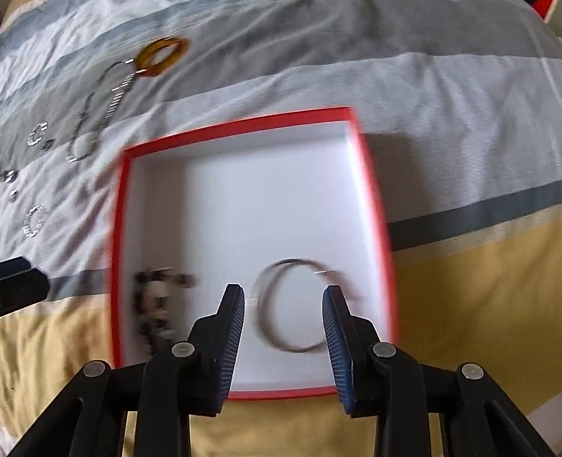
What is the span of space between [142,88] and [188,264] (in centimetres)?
24.1

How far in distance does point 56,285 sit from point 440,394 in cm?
32.9

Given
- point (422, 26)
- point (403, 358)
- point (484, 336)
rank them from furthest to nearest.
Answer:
point (422, 26) → point (484, 336) → point (403, 358)

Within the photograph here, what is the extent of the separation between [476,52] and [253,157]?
0.308 metres

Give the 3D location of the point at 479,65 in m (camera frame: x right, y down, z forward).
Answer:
(0.236, -0.190, 0.256)

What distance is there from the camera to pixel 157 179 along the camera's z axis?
0.267 metres

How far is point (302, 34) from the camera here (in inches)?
11.85

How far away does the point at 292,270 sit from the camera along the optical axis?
0.227 metres

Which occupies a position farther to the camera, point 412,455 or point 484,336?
point 484,336

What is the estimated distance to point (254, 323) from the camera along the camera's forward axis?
219 mm

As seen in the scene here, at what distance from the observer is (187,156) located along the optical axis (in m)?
0.261

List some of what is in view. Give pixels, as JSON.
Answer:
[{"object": "amber bangle", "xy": [163, 56]}]

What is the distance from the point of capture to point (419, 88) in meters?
0.255

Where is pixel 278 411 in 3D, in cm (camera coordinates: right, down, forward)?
(-0.2, 13.7, 19.3)

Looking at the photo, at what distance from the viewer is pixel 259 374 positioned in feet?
0.678

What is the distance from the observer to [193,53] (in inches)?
12.72

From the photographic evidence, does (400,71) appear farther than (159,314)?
Yes

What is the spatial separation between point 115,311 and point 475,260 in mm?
291
